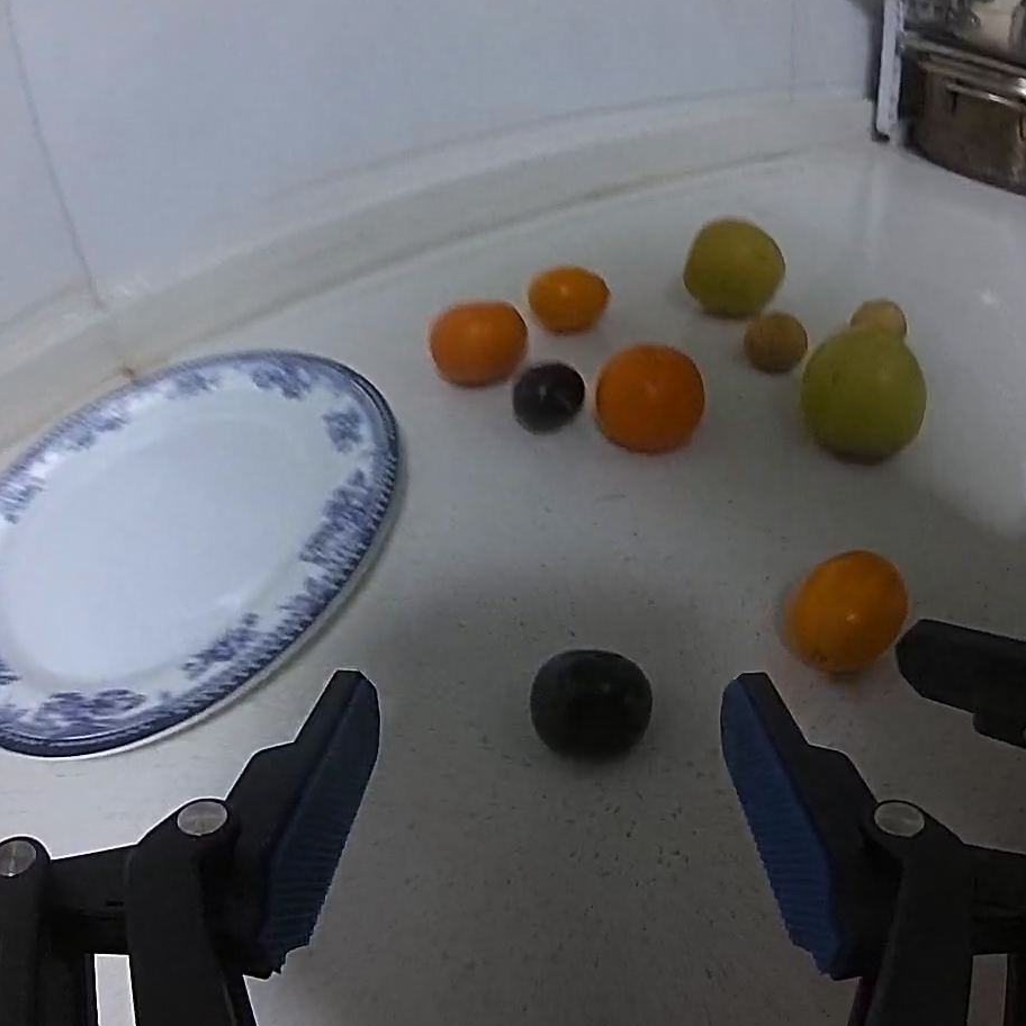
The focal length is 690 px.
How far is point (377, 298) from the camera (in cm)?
36.9
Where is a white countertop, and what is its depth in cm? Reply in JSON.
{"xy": [557, 981], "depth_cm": 13.1}
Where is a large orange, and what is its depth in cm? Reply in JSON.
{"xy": [648, 396], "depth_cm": 23.7}
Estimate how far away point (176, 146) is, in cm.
29.6
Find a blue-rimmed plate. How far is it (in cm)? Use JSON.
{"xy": [163, 542], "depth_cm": 23.9}
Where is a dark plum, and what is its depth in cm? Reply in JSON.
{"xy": [590, 704], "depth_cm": 16.2}
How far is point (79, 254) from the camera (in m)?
0.30
